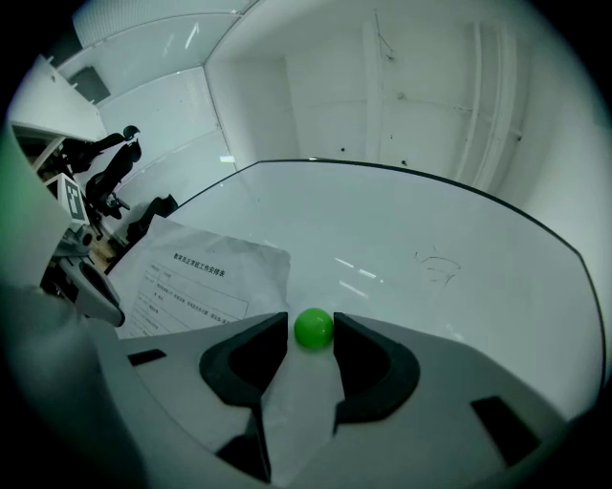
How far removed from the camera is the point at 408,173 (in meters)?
0.279

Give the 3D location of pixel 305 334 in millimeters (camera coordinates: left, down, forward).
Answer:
(2, 71, 101)

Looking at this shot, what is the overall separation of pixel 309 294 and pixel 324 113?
2993mm

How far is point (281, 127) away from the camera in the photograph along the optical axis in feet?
8.093

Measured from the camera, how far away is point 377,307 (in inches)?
4.23

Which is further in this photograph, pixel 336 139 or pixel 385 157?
pixel 336 139

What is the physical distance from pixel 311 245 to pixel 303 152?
3407 mm

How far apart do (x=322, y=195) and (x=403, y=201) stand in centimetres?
14.0

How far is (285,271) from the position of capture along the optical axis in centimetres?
15.0

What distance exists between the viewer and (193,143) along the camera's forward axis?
5.675 ft

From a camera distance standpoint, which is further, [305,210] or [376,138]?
[376,138]

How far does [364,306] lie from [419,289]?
0.175 ft

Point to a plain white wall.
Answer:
(316, 104)

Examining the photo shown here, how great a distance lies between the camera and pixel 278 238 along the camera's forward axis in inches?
7.64

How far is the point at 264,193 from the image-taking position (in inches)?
12.77

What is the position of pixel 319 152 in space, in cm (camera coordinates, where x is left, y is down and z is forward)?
(-24.7, -185.8, 265.7)

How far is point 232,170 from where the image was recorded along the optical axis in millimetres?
2484

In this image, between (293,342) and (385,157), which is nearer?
(293,342)
